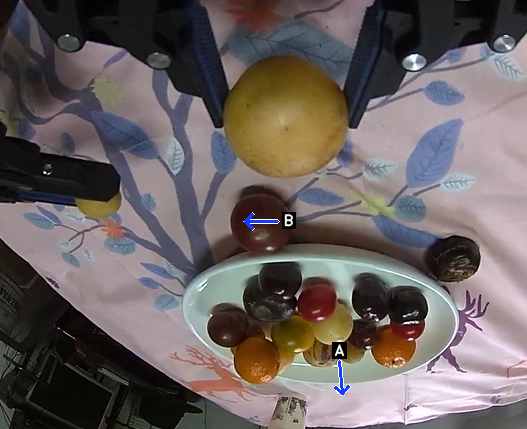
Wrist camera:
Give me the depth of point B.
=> 0.185 metres
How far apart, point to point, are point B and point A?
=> 0.447 metres
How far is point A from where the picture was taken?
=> 0.472 metres
